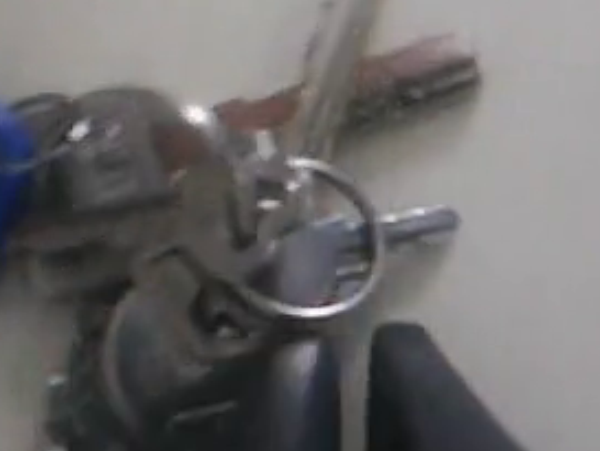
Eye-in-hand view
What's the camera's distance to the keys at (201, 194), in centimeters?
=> 11.8 centimeters from the camera.
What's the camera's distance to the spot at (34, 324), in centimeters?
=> 12.9 centimeters from the camera.
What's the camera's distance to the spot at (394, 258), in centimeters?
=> 12.8 centimeters from the camera.
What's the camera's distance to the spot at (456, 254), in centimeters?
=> 12.8 centimeters from the camera.
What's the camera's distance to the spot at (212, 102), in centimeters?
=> 13.1 centimeters from the camera.
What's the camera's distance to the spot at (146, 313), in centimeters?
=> 11.7 centimeters from the camera.
